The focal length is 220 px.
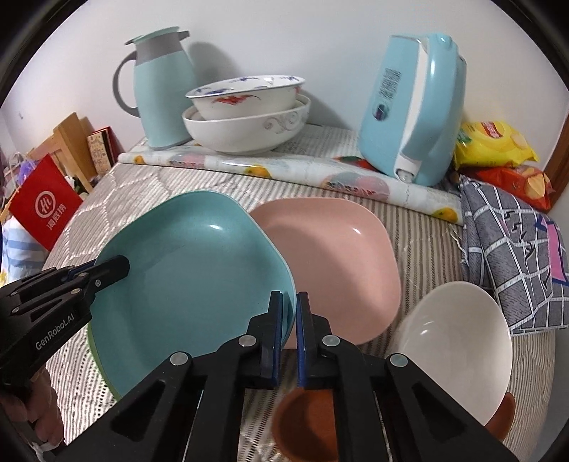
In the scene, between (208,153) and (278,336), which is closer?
(278,336)

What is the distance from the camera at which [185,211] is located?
15.6 centimetres

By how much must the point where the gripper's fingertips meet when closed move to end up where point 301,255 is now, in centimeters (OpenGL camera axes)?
(1.1, 2.3, -8.5)

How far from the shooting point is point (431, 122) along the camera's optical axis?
14.6 cm

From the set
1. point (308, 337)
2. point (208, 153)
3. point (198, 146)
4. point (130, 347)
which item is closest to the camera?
point (308, 337)

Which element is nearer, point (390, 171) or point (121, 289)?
point (121, 289)

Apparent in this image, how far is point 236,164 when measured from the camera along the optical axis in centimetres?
27.0

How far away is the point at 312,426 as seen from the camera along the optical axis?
0.399ft

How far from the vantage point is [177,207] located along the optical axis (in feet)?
0.503

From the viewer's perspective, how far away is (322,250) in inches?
8.53

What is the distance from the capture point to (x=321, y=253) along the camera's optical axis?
21.6 cm

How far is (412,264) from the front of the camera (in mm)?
204

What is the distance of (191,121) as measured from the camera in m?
0.231

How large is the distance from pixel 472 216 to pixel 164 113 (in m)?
0.487

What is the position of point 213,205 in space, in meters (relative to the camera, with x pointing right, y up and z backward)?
(-0.055, 0.027, -0.152)

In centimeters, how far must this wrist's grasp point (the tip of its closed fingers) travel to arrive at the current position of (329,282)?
7.7

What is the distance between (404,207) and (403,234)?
3.8 cm

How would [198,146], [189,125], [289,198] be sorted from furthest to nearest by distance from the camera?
1. [198,146]
2. [189,125]
3. [289,198]

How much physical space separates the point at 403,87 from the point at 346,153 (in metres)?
0.147

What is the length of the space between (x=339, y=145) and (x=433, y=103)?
203mm

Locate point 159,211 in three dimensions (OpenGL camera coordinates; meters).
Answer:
(-0.101, 0.024, -0.149)

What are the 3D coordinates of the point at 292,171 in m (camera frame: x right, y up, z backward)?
(0.005, 0.086, -0.255)

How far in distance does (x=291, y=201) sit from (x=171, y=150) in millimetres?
253

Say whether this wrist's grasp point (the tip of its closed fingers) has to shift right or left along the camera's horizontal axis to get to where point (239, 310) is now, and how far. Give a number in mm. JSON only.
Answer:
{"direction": "left", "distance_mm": 32}

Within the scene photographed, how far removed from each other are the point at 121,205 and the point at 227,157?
0.631 ft

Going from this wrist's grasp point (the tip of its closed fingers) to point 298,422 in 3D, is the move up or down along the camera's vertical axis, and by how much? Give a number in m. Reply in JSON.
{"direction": "down", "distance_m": 0.096}

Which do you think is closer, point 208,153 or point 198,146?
point 208,153
